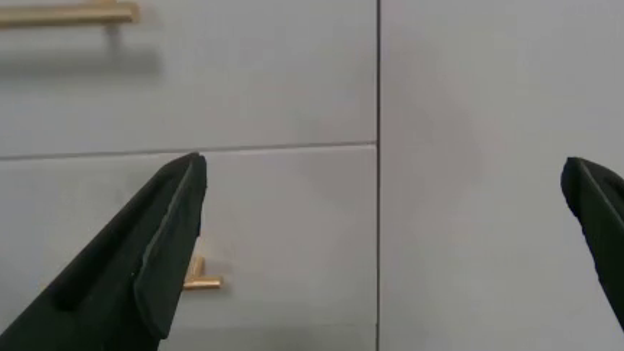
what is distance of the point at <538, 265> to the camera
47.7 centimeters

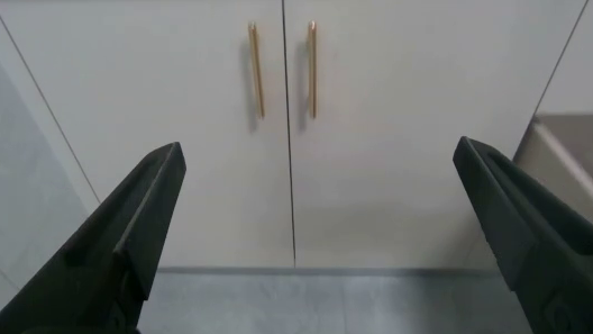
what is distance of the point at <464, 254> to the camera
89.9 centimeters

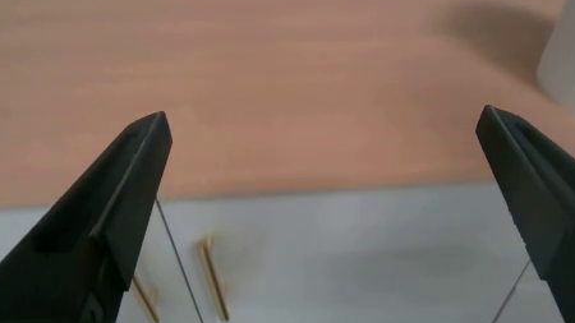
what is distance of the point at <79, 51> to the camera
53.3 centimeters

